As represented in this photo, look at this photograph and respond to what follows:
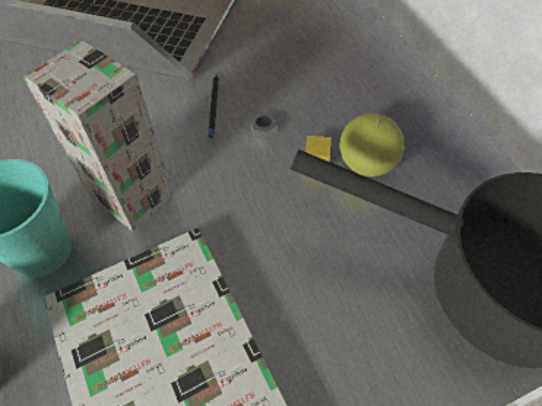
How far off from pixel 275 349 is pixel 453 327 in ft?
0.60

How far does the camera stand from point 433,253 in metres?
0.56

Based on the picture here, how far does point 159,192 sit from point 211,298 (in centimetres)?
14.7

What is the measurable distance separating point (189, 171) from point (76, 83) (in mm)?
214

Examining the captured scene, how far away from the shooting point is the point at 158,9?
780 mm

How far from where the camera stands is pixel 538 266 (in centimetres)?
54.6

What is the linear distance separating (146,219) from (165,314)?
0.443 ft

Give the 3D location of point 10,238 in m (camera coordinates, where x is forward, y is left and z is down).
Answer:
(0.463, 0.235, 0.031)

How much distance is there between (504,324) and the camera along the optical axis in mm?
439

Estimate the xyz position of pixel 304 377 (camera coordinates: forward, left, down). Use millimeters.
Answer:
(493, -33, 166)

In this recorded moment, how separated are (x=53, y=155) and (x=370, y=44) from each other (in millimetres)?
480

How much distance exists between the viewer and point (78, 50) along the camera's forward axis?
0.46 meters

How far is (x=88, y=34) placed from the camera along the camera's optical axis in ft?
1.91

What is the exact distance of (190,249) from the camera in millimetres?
534

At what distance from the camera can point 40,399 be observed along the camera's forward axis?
19.20 inches

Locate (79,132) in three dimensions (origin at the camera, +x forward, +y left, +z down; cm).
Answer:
(44.3, 16.9, -6.3)

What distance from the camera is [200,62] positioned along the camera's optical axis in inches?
28.47
